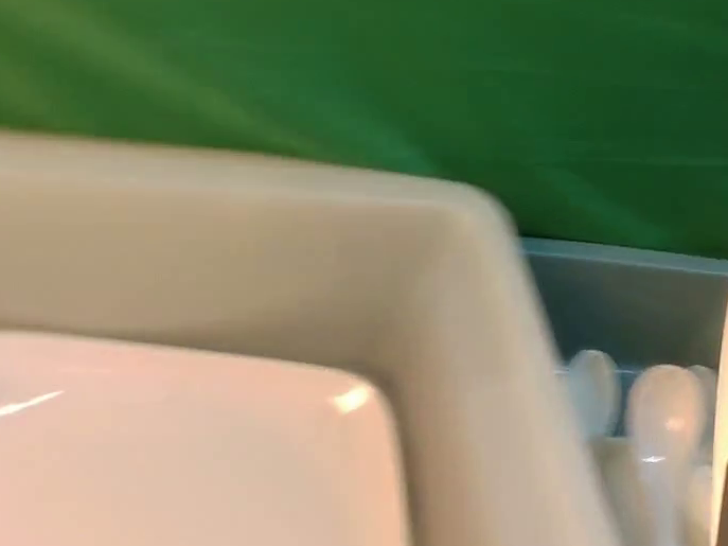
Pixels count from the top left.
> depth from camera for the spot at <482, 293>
approx. 471 mm
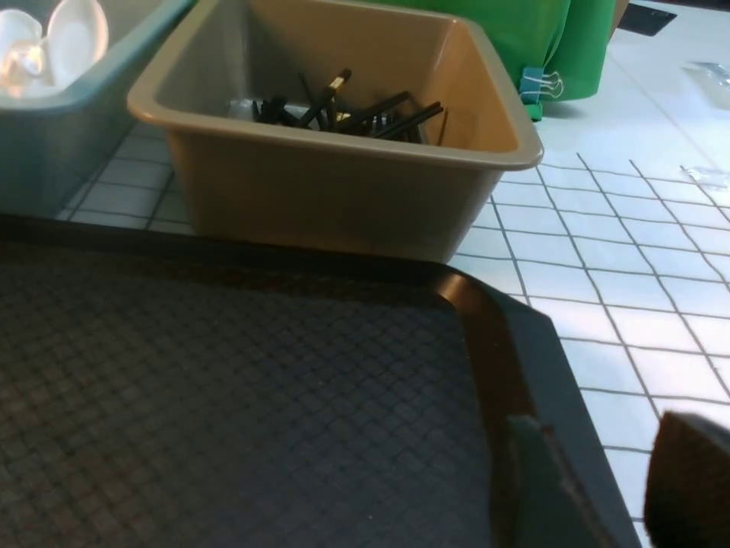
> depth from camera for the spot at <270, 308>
approx. 368 mm
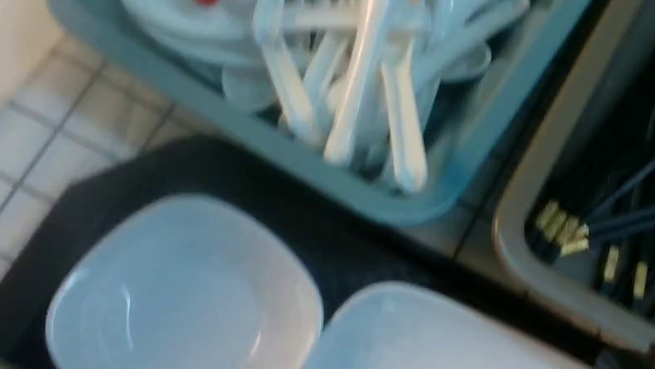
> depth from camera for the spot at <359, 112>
approx. 379 mm
